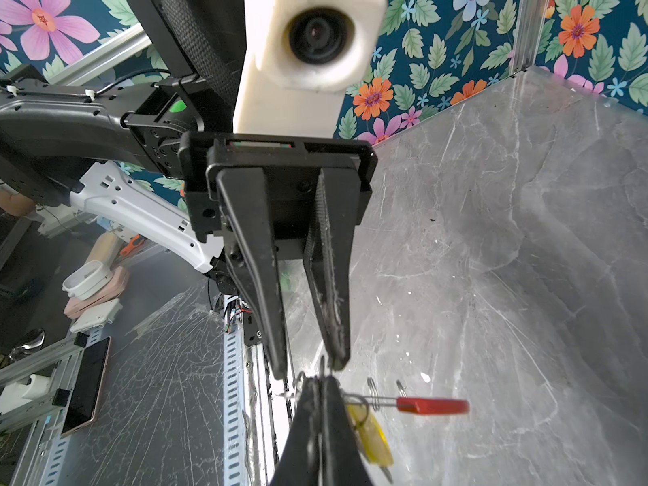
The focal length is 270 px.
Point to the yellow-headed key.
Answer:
(370,433)

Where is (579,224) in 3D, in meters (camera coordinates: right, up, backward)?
(0.389, 0.026, -0.422)

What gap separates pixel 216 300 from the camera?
0.579 m

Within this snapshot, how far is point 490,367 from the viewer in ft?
1.203

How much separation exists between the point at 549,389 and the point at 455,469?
14.3cm

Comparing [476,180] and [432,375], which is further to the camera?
[476,180]

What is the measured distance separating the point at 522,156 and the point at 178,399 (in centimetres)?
76.0

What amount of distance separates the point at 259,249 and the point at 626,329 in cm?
46.7

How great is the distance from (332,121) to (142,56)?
58.1cm

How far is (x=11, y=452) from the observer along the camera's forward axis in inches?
22.03

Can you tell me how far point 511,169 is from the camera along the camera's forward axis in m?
0.514

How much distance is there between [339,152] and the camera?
5.84 inches

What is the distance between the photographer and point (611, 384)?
320 mm

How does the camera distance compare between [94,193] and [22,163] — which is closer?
[22,163]

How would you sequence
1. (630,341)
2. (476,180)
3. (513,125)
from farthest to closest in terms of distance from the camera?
1. (513,125)
2. (476,180)
3. (630,341)

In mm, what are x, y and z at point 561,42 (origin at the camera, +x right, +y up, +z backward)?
(514, 409, -587)

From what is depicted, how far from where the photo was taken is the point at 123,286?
690mm

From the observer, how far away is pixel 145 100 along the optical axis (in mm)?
215
